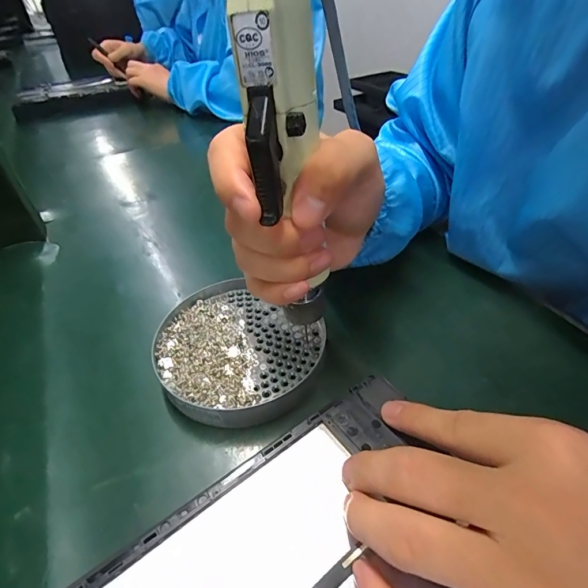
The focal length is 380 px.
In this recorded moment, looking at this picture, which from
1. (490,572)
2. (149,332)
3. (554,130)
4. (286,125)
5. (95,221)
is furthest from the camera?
(95,221)

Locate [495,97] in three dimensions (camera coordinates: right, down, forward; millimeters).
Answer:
(125, -122, 233)

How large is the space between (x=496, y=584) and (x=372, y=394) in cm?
9.6

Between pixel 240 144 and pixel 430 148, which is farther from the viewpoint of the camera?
pixel 430 148

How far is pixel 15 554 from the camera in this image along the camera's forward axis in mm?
176

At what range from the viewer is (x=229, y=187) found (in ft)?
0.514

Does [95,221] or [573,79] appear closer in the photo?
[573,79]

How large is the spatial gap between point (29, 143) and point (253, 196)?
0.619m

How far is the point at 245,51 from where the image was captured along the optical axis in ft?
0.437

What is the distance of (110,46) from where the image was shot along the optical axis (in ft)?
2.671

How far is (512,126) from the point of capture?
0.765ft

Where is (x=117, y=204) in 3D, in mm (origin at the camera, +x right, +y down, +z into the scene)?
(-209, -106, 445)

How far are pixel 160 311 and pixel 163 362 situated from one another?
7.1cm

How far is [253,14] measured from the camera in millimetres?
126

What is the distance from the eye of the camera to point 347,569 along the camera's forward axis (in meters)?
0.149

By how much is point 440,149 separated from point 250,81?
216 mm

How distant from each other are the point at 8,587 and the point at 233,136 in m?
0.224

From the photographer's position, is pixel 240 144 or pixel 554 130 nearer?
pixel 240 144

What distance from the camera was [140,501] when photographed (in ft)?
0.644

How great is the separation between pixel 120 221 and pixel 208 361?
0.250m

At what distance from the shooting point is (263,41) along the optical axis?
0.130m

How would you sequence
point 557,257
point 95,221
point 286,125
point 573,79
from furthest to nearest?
point 95,221, point 557,257, point 573,79, point 286,125

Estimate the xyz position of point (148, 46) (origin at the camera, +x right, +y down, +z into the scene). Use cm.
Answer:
(-34.6, -58.7, 89.4)
